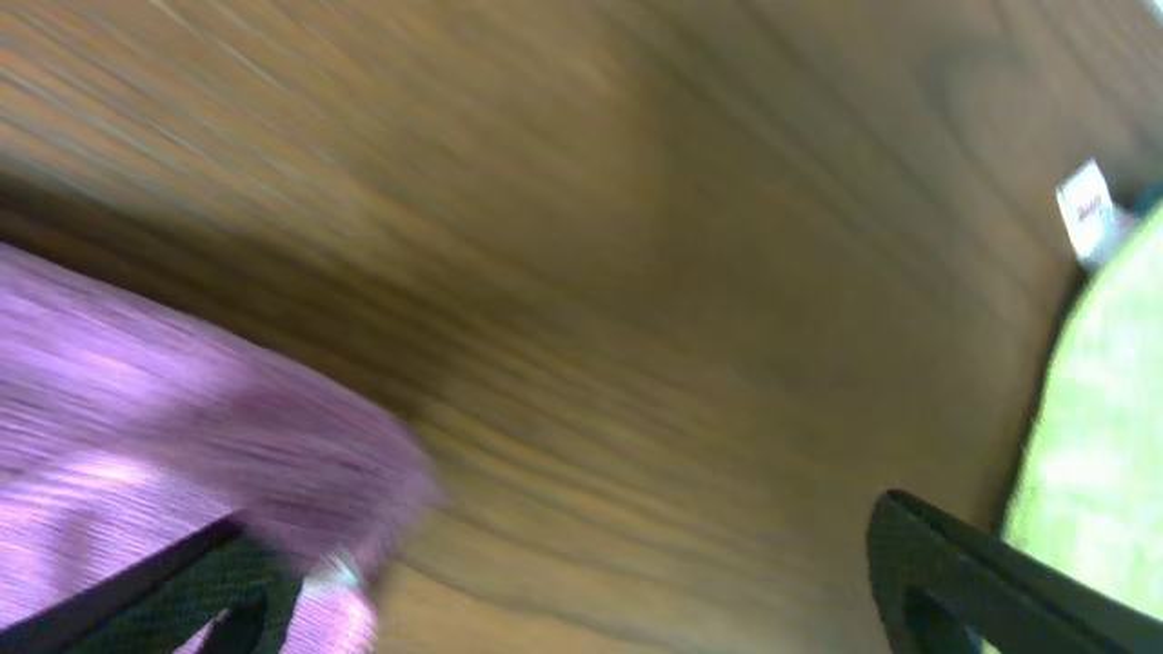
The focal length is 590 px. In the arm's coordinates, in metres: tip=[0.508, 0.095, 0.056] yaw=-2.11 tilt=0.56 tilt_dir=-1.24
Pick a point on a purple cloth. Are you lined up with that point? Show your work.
Purple cloth: pixel (171, 429)
Where the gripper would land: (484, 453)
Gap right in the picture ≈ -0.069 m
Gap up in the picture ≈ 0.011 m
Picture right, in the arm's axes = (cos(yaw), sin(yaw)) = (cos(-2.11), sin(-2.11)) = (-0.513, -0.858)
Picture up, in the arm's axes = (-sin(yaw), cos(yaw)) = (0.858, -0.513)
Move = gap right · picture right + gap up · picture up = -0.069 · (-0.513, -0.858) + 0.011 · (0.858, -0.513) = (0.045, 0.054) m
Goal = tip + move = (0.508, 0.095) + (0.045, 0.054) = (0.553, 0.149) m
Distance to move = √(0.045² + 0.054²) = 0.070 m
Lined up (within 0.02 m)? 0.070 ≥ 0.02, so no
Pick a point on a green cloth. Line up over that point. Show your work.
Green cloth: pixel (1083, 516)
Where the gripper would land: (484, 453)
Gap right in the picture ≈ 0.251 m
Gap up in the picture ≈ -0.047 m
Picture right, in the arm's axes = (cos(yaw), sin(yaw)) = (cos(-2.11), sin(-2.11)) = (-0.513, -0.858)
Picture up, in the arm's axes = (-sin(yaw), cos(yaw)) = (0.858, -0.513)
Move = gap right · picture right + gap up · picture up = 0.251 · (-0.513, -0.858) + (-0.047) · (0.858, -0.513) = (-0.169, -0.191) m
Goal = tip + move = (0.508, 0.095) + (-0.169, -0.191) = (0.339, -0.096) m
Distance to move = √((-0.169)² + (-0.191)²) = 0.255 m
Lined up before the move (within 0.02 m)? 0.255 ≥ 0.02, so no
